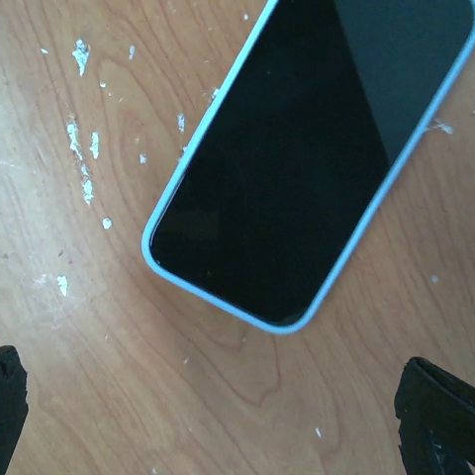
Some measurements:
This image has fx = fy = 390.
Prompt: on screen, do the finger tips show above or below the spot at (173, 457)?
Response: Above

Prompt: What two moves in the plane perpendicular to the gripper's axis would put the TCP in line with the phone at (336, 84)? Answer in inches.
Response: Right: 1.8 in, then up: 2.2 in

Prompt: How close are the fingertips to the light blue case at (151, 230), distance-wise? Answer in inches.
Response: Roughly 2.6 in

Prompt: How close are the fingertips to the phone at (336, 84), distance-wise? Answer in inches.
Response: Roughly 4.4 in

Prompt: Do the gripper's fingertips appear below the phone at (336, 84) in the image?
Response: Yes

